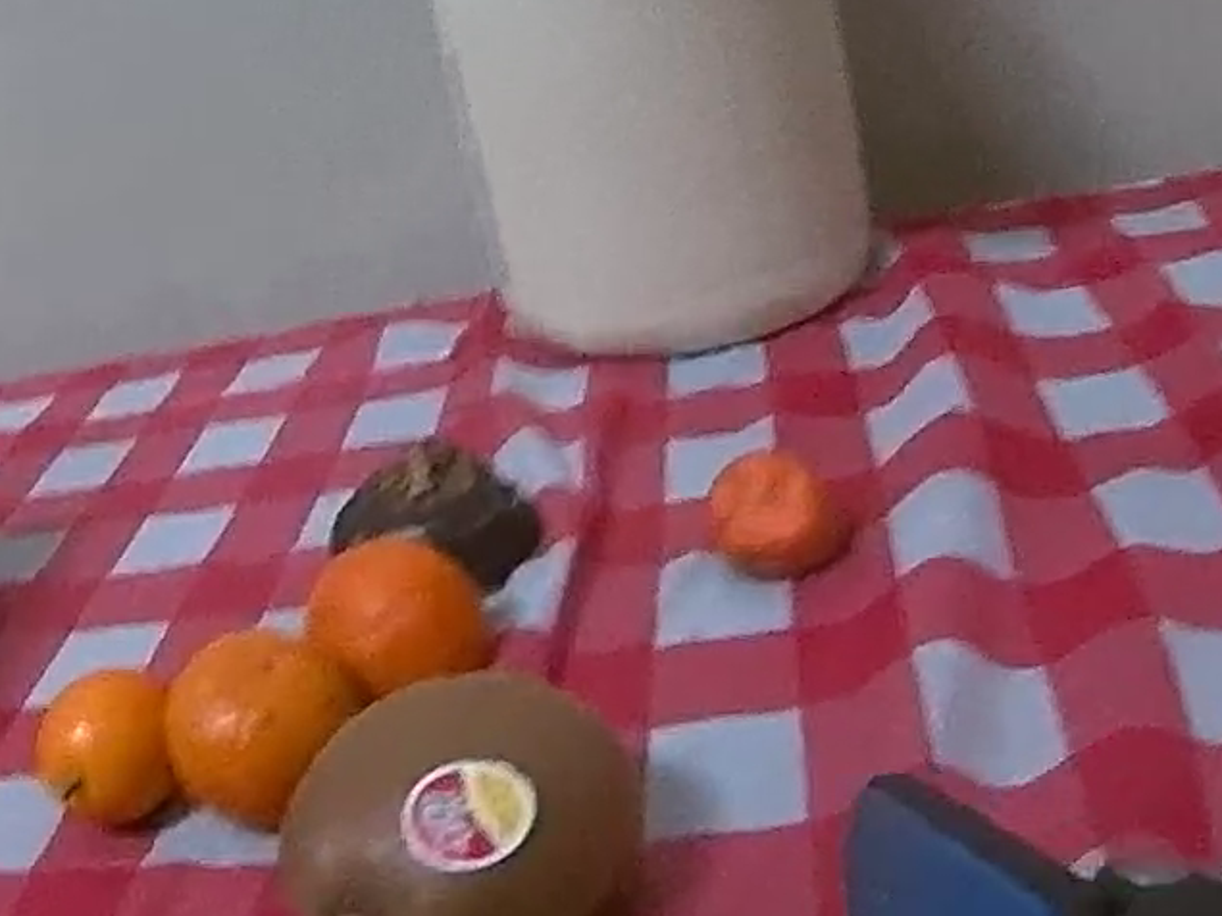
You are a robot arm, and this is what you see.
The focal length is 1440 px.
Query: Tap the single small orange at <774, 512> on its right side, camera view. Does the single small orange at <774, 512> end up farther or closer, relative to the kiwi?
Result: closer
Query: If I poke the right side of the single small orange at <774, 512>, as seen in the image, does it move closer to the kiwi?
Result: yes
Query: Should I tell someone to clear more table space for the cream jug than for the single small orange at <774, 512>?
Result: yes
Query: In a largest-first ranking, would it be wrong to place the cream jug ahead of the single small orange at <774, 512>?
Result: no
